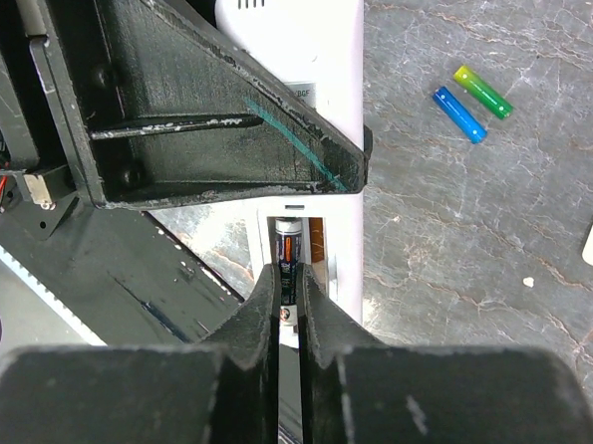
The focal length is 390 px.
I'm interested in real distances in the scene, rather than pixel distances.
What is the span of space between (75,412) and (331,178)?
0.314ft

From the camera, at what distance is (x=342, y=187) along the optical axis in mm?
118

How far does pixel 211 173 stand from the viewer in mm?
124

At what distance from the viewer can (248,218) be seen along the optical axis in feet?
0.461

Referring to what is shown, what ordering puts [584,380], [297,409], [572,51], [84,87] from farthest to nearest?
[297,409] > [572,51] > [84,87] > [584,380]

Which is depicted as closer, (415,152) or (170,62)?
(170,62)

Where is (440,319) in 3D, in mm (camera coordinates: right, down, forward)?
(103, 70, 279)

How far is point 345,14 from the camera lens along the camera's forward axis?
0.355 ft

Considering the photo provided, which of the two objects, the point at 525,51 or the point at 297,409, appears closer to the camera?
the point at 525,51

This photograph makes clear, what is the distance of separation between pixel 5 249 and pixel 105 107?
314 millimetres

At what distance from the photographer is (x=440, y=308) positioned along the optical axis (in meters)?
0.278

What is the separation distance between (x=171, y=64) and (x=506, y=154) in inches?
8.99

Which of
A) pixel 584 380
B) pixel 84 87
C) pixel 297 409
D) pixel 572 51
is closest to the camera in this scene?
pixel 584 380

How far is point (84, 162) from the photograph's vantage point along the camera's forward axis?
113 millimetres

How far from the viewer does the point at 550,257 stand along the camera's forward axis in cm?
26.0

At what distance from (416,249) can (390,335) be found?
2.67 inches

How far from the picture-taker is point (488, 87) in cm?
24.7

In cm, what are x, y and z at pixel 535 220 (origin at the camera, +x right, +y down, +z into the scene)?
(16.0, -0.1, 25.9)

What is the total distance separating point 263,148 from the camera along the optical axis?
11.7 cm

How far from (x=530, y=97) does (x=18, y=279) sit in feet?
1.432

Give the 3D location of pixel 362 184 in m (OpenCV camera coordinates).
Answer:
(0.020, -0.011, 0.118)

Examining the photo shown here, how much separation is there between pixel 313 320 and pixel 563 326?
25.1 centimetres

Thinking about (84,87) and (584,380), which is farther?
(84,87)
